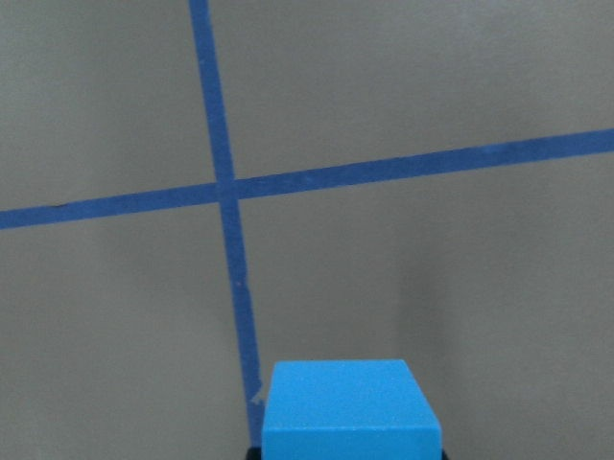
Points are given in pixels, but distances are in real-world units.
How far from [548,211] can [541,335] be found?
2.24 inches

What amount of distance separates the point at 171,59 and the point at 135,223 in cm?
8.7

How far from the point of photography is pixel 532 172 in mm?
199

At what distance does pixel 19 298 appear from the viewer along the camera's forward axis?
0.813ft

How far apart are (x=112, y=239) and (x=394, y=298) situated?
15.0cm

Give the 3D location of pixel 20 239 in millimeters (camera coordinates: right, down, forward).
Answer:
(-160, 6, 246)

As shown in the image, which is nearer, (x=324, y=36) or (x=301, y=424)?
(x=301, y=424)

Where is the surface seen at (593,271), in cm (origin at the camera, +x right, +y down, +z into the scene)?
(12.8, 1.9, 19.7)

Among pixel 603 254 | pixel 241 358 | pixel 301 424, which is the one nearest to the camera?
pixel 301 424

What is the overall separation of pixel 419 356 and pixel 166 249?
0.14 meters

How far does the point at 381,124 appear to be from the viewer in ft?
0.69

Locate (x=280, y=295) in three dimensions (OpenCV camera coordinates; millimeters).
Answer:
(-13, 34, 222)

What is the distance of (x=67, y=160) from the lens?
0.24 meters

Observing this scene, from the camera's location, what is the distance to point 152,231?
0.23m

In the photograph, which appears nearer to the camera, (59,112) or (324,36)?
(324,36)

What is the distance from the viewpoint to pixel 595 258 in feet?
0.65

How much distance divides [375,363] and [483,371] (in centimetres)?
7.8

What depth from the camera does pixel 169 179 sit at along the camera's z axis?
23.0 cm

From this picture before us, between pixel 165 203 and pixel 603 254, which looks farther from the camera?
pixel 165 203

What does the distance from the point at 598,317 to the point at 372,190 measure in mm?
116

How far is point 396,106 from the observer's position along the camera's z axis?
8.21 inches

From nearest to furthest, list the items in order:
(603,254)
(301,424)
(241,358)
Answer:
(301,424) < (603,254) < (241,358)

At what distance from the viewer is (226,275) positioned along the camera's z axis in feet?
0.74
